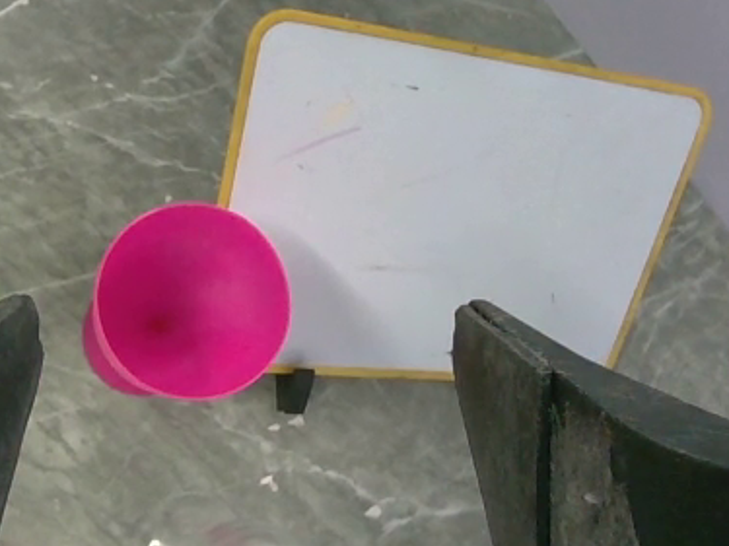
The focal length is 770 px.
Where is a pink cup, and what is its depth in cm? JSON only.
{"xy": [189, 313], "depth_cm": 41.6}
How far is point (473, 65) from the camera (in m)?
0.42
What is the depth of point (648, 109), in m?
0.46
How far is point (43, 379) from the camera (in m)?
0.45
